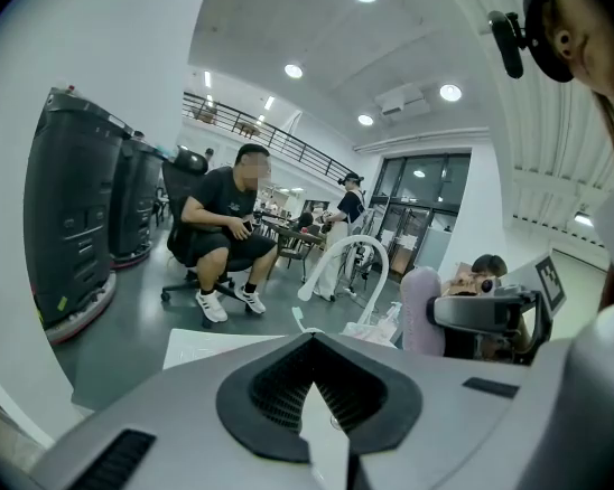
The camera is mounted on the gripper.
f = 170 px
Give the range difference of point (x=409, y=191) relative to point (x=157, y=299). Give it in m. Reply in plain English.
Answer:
About 4.23 metres.
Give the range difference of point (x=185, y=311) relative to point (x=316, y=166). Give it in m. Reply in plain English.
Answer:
About -5.09 metres.
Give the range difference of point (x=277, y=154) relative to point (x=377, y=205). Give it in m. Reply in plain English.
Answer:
About -0.79 metres.
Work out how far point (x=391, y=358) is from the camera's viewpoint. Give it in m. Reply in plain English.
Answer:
Point (x=391, y=358) sits about 0.06 metres away.
